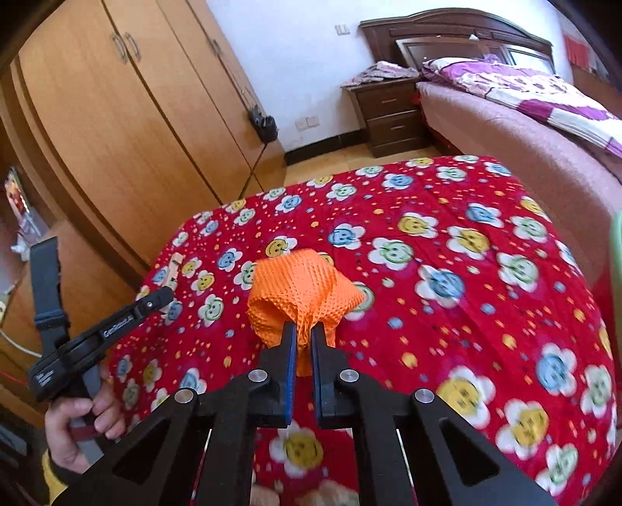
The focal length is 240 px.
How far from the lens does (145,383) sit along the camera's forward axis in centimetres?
20.0

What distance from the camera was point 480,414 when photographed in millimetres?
91

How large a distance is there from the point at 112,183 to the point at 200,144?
0.43 m

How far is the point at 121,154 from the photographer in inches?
15.17

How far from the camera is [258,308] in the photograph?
14.9 cm

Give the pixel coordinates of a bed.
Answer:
(522, 120)

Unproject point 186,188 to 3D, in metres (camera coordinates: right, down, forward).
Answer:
(-0.352, -0.226, 0.615)

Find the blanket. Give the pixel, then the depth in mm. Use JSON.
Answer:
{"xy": [466, 233], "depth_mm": 177}

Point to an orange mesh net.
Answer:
[301, 290]

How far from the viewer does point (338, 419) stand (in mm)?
62

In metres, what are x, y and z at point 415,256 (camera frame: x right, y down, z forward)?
(0.092, -0.008, 0.187)

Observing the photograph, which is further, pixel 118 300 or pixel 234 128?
pixel 234 128

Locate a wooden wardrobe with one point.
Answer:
(116, 116)

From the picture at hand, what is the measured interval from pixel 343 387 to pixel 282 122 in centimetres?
189.6

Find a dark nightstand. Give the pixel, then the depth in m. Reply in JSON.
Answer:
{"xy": [388, 113], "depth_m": 1.213}

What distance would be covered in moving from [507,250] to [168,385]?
33.6cm

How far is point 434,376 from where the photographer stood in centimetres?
12.2

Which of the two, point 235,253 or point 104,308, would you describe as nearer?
point 235,253

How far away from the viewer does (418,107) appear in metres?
1.15

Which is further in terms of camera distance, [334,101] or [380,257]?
[334,101]

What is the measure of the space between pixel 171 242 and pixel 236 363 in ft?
1.03

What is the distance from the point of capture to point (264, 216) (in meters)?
0.32
